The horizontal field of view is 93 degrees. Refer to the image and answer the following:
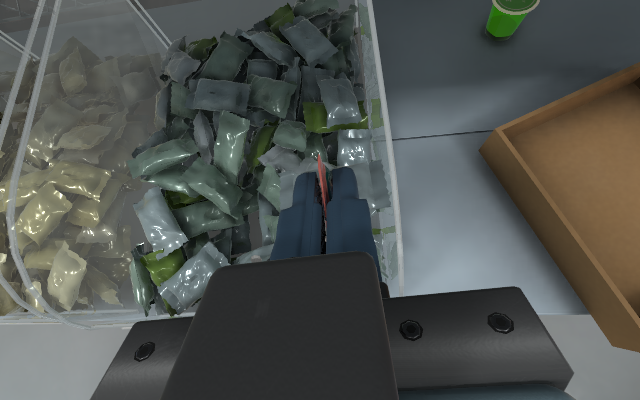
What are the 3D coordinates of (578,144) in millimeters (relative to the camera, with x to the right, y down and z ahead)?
(253, -54, 300)

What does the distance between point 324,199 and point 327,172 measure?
0.068ft

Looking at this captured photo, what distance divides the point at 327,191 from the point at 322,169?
10mm

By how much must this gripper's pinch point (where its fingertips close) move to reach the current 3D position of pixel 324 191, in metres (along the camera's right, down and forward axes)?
(-0.003, 0.000, -0.027)

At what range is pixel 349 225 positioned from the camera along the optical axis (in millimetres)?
111

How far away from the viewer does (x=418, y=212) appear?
31.0 cm

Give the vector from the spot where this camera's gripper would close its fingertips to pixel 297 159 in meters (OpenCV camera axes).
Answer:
(-0.026, -0.034, 0.129)

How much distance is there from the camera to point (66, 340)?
71.4 cm

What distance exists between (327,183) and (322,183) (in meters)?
0.013

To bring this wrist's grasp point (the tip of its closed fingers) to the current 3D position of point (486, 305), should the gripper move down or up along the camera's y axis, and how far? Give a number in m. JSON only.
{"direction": "down", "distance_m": 0.026}

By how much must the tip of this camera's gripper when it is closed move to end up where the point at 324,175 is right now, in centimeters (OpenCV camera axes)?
(-0.2, -0.8, -1.7)

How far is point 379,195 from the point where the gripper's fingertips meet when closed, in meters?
0.028

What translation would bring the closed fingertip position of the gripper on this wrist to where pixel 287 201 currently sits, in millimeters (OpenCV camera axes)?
(-23, 4, 18)

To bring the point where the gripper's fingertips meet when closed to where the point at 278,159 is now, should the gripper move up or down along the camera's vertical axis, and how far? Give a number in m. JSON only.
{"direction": "up", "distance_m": 0.034}

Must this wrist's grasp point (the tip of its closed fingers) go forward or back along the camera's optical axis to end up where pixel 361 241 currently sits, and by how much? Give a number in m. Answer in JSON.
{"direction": "back", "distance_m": 0.055}

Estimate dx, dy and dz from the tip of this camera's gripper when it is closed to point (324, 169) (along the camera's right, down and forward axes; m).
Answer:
(-0.002, -0.011, -0.016)

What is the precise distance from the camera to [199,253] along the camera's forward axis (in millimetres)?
265

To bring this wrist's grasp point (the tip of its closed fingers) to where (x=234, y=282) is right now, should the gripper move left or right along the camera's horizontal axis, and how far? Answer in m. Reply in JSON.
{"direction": "left", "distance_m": 0.020}

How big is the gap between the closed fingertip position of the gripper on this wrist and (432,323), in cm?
10.0

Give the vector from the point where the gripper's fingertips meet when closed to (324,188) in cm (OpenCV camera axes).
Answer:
(-0.2, -0.2, -2.3)
